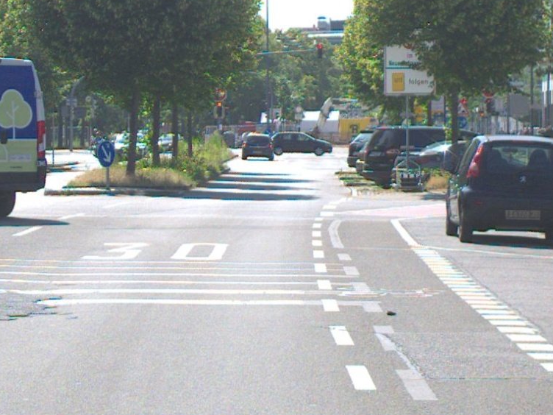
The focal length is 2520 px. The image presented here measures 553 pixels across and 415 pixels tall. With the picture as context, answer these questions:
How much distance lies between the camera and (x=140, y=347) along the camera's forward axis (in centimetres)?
1718

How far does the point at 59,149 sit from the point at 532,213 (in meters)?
9.49

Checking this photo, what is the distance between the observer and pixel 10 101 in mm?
39785

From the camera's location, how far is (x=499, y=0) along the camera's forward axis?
199ft

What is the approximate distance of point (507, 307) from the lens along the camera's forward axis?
21.2 metres

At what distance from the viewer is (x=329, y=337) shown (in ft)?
59.7

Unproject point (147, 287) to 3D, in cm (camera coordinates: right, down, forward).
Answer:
(-121, 75, 2366)

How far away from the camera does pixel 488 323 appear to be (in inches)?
771

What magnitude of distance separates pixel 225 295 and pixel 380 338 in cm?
455

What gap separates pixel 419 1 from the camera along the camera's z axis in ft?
200

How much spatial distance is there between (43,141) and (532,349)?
23341 millimetres

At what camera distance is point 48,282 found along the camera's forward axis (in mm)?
24063

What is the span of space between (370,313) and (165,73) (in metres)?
41.2

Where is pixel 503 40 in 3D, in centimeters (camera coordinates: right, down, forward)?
(545, -401, 6085)

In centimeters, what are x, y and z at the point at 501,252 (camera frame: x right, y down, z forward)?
(271, 53, 3049)

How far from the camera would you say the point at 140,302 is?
21499mm
